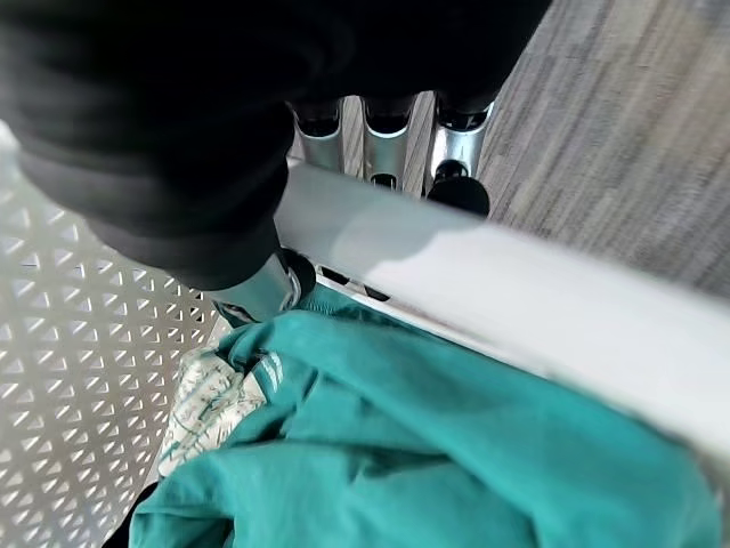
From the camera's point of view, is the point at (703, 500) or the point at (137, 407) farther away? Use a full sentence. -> Of the point at (137, 407) and the point at (703, 500), the more remote from the camera is the point at (137, 407).
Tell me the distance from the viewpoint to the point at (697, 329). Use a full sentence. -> The distance from the camera to the point at (697, 329) is 76 mm.
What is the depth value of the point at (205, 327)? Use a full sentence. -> From where the picture was taken, the point at (205, 327) is about 222 mm away.
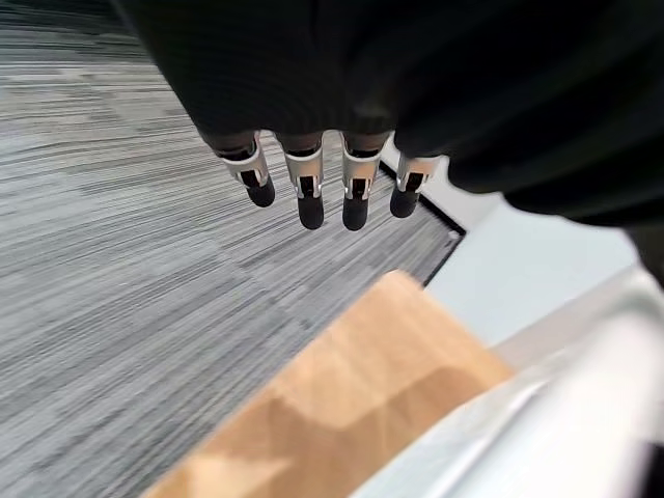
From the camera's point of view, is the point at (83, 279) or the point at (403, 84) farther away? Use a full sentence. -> Of the point at (403, 84) and the point at (83, 279), the more remote from the camera is the point at (83, 279).
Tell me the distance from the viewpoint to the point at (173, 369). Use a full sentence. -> The distance from the camera to the point at (173, 369) is 541 mm.
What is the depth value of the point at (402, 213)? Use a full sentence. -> From where the picture was taken, the point at (402, 213) is about 181 mm away.
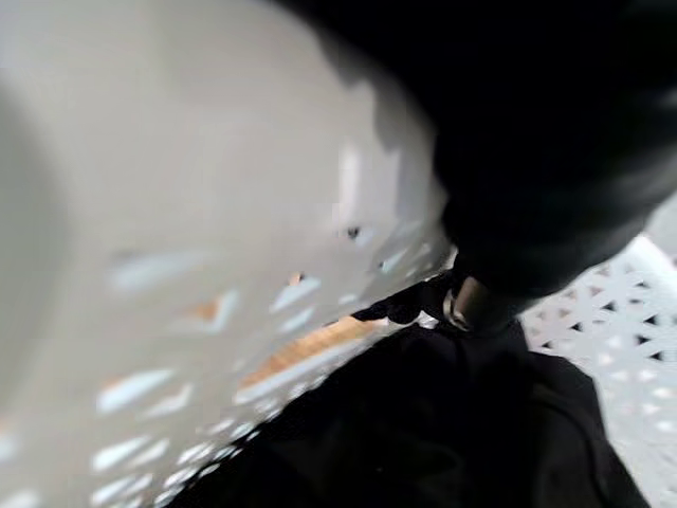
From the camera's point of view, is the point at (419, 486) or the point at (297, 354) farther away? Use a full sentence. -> Of the point at (297, 354) and the point at (419, 486), the more remote from the camera is the point at (419, 486).
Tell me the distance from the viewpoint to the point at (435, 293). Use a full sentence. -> The distance from the camera to the point at (435, 293) is 120 mm.
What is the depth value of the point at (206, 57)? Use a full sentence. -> From where the picture was taken, the point at (206, 57) is about 43 mm away.
